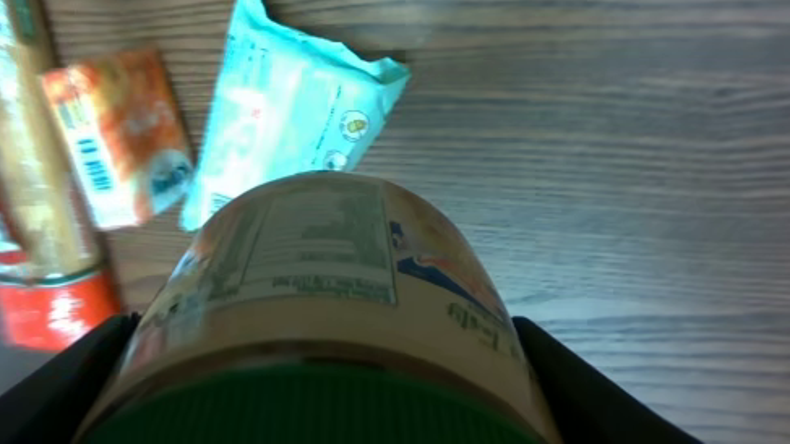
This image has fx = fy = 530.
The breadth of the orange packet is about 2.1 inches.
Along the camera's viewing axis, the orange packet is 8.8 inches out.
